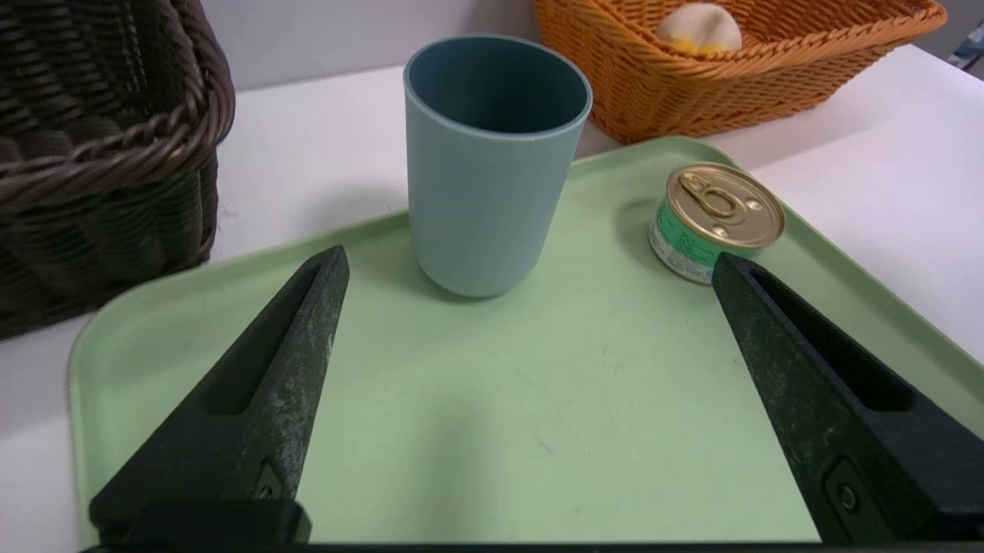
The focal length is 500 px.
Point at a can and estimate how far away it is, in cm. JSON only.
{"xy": [719, 213], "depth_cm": 26.5}
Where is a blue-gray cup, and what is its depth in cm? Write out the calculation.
Position in the image: (496, 93)
Opposite edges: (495, 35), (506, 290)
Size in pixels = √((506 − 495)² + (290 − 35)²) = 255 px
Real size ≈ 11.4 cm
Depth = focal length × real size ÷ size in pixels = 500 × 11.4 ÷ 255 = 22.4 cm
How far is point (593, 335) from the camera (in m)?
0.250
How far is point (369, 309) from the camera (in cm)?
24.6
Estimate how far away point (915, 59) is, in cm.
53.2
